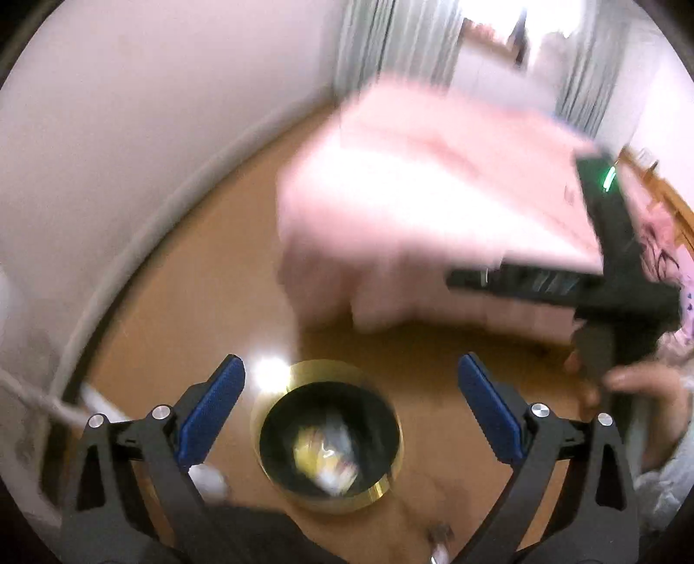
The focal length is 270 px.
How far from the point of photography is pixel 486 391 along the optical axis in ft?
0.279

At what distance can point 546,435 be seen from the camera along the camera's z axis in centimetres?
5.3

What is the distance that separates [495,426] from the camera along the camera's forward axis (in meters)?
0.074

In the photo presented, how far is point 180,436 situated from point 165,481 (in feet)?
0.069

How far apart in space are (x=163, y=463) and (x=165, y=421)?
1.9cm

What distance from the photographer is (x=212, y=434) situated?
0.077 m

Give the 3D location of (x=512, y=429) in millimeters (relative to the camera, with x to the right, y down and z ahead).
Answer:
(52, 45, 63)

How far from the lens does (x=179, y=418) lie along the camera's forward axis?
0.064 m

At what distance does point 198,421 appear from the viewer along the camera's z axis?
0.224ft

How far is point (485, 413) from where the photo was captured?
8.3cm

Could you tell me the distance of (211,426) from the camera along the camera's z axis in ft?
0.253

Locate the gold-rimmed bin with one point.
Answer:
[330, 430]

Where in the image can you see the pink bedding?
(412,208)

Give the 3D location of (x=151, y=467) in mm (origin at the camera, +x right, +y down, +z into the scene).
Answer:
(-49, 45, 41)
